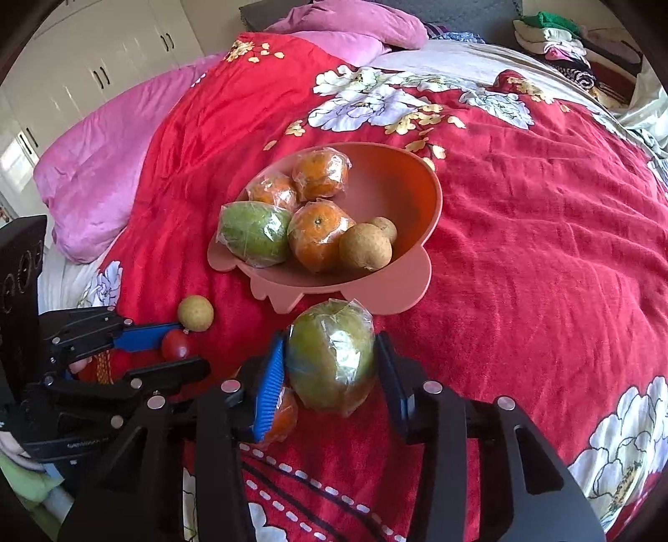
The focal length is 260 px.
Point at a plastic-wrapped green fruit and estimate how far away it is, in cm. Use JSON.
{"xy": [330, 365], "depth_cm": 9.3}
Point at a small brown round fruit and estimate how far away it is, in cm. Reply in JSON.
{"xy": [365, 247], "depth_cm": 12.5}
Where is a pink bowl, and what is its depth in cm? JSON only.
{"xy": [390, 183], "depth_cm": 17.5}
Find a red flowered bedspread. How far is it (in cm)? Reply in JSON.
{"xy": [543, 305], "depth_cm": 9.7}
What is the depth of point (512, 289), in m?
0.108
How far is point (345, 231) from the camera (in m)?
0.141
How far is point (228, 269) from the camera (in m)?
0.164
